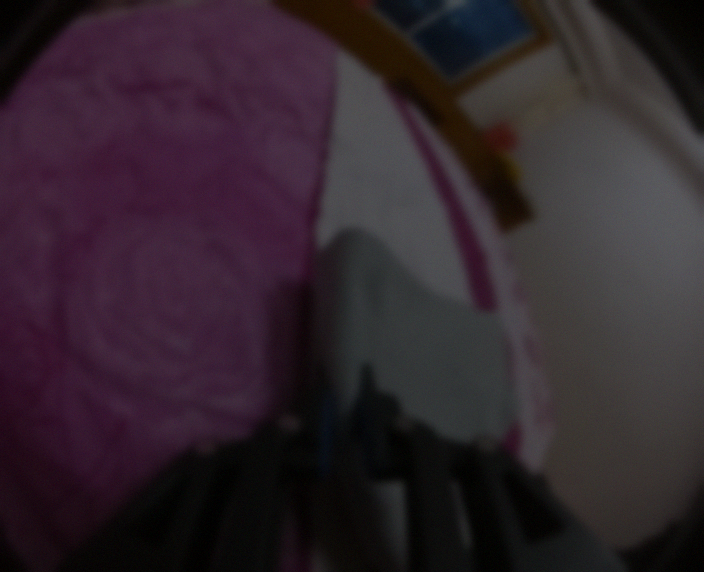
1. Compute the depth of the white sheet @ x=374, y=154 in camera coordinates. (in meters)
0.361 m
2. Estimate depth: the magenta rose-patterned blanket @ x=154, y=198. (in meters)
0.111 m
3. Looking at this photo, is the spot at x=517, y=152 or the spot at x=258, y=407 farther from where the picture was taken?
The spot at x=517, y=152
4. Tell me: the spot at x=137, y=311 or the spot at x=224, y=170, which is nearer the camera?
The spot at x=137, y=311
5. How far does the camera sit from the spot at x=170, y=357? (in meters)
0.092 m
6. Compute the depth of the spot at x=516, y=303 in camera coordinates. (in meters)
0.693 m
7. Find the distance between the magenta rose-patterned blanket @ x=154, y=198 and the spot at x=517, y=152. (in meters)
3.275 m
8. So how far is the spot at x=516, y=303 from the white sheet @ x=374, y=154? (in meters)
0.628 m
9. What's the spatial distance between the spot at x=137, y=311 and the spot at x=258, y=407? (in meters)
0.067 m
